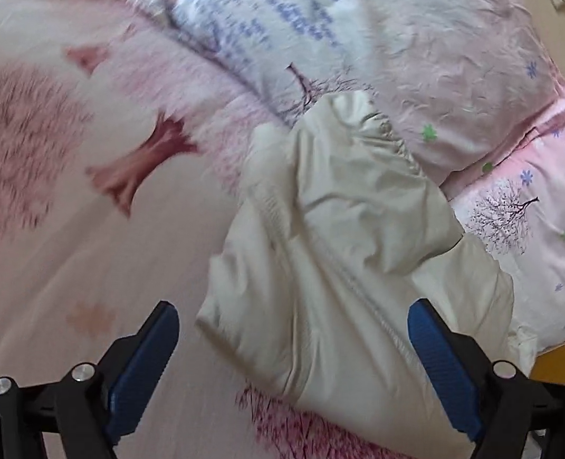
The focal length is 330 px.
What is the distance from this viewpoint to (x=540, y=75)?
1.010 ft

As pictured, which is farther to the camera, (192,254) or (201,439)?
(192,254)

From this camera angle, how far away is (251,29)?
0.28 meters

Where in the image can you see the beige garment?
(349, 256)

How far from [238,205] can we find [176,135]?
0.231 feet

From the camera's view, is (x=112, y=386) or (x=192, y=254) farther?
(x=192, y=254)

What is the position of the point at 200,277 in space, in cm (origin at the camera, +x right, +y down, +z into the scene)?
(-4.9, 2.9, 18.9)

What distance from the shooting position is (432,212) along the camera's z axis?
20.6 centimetres

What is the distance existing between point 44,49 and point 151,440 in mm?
254

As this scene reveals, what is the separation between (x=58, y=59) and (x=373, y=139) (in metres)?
0.23

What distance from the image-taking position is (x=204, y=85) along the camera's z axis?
0.28 meters

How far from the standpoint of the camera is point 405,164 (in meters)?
0.21

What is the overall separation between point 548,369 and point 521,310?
1551 mm

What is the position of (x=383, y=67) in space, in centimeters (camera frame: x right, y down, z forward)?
(10.5, -16.9, 29.7)

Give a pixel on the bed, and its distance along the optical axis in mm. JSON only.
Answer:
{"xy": [32, 246], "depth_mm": 121}

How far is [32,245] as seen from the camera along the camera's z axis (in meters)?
0.12

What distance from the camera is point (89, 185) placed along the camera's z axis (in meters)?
0.16

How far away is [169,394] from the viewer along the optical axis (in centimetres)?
14.0

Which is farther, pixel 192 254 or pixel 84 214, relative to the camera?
pixel 192 254
